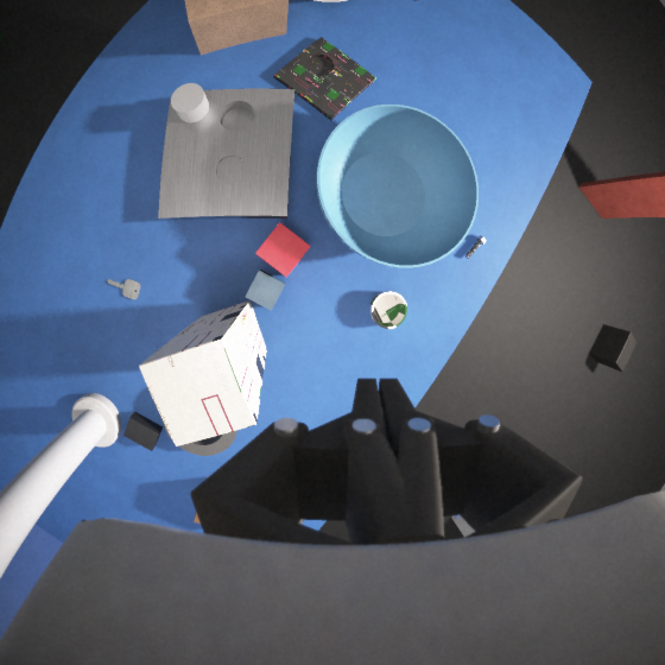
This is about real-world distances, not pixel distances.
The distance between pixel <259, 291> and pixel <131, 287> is 8 in.
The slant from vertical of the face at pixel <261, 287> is 90 degrees.
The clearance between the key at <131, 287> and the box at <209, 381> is 4 in.
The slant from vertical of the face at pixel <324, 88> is 90 degrees.
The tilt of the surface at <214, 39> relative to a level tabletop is 90 degrees.
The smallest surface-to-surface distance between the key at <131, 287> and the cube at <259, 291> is 6 in.
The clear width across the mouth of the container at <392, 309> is 2 in.
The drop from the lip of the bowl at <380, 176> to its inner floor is 3 in.
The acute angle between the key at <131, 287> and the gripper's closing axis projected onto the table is 21 degrees.
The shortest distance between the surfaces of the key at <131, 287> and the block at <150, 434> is 7 in.
